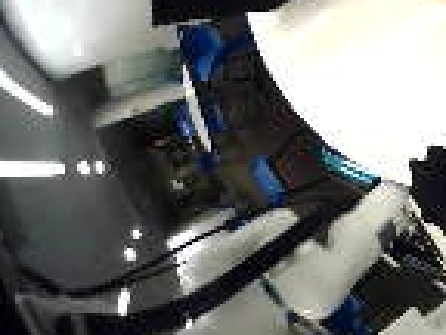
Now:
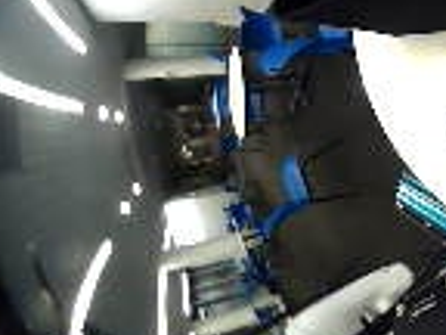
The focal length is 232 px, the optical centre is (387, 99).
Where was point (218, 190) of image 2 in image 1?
[215, 211]
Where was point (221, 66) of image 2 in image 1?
[181, 89]
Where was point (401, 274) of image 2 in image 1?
[287, 218]
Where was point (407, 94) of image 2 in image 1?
[292, 59]
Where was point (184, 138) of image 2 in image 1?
[170, 170]
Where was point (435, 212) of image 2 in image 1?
[355, 166]
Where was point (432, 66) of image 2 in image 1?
[301, 26]
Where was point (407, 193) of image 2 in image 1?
[330, 154]
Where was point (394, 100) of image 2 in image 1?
[286, 68]
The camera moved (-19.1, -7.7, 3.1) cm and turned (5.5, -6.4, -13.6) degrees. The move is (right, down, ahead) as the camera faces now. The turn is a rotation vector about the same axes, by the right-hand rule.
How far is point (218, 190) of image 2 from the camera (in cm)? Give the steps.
Same point in image 1: (215, 211)
Lens distortion: too large to triangulate
Depth ~ 500.6 cm
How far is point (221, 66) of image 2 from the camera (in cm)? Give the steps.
Same point in image 1: (181, 89)
Lens distortion: too large to triangulate
Depth ~ 475.2 cm
